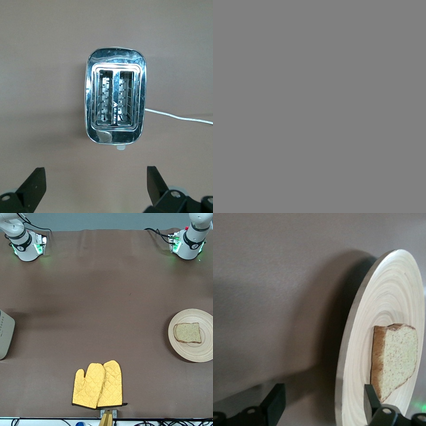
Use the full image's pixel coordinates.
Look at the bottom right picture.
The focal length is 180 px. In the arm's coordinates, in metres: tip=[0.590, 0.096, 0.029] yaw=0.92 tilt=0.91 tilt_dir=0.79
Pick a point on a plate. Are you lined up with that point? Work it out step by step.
Plate: at (391, 304)
Where the gripper would land, going straight down: (298, 387)
Offset right in the image ≈ 0.188 m
Offset up in the image ≈ 0.074 m
Image right, in the arm's axes = (cos(yaw), sin(yaw)) = (cos(0.92), sin(0.92)) = (0.606, 0.796)
Image up, in the arm's axes = (-sin(yaw), cos(yaw)) = (-0.796, 0.606)
Move = offset right × image right + offset up × image up = 0.188 × (0.606, 0.796) + 0.074 × (-0.796, 0.606) = (0.055, 0.194) m
Target = tip + move = (0.590, 0.096) + (0.055, 0.194) = (0.645, 0.290) m
Distance to move = √(0.055² + 0.194²) = 0.202 m
Lined up (within 0.02 m)? 0.202 ≥ 0.02, so no
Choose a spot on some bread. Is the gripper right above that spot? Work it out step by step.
Bread: at (396, 356)
Where the gripper would land, going straight down: (298, 387)
Offset right in the image ≈ 0.182 m
Offset up in the image ≈ -0.012 m (as if seen from straight overhead; perspective puts the point's pixel above the landing spot)
Image right, in the arm's axes = (cos(yaw), sin(yaw)) = (cos(0.92), sin(0.92)) = (0.606, 0.796)
Image up, in the arm's axes = (-sin(yaw), cos(yaw)) = (-0.796, 0.606)
Move = offset right × image right + offset up × image up = 0.182 × (0.606, 0.796) + (-0.012) × (-0.796, 0.606) = (0.120, 0.138) m
Target = tip + move = (0.590, 0.096) + (0.120, 0.138) = (0.710, 0.234) m
Distance to move = √(0.120² + 0.138²) = 0.183 m
Lined up (within 0.02 m)? 0.183 ≥ 0.02, so no
